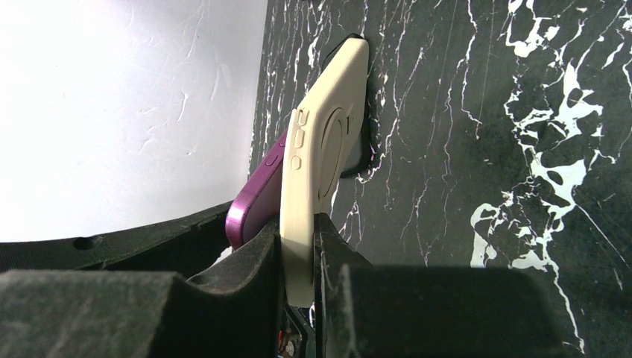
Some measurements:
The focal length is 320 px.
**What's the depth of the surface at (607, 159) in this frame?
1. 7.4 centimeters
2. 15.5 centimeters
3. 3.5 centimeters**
2. 15.5 centimeters

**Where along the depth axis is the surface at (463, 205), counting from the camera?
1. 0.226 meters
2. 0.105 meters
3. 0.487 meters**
1. 0.226 meters

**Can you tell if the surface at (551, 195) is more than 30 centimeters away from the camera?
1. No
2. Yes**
1. No

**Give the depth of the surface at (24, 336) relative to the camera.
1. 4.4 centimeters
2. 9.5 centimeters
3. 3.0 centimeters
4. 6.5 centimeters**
3. 3.0 centimeters

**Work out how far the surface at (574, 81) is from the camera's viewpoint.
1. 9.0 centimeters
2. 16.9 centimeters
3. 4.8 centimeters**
2. 16.9 centimeters

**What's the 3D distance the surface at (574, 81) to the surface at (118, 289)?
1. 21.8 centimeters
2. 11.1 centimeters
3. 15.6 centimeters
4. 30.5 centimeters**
1. 21.8 centimeters

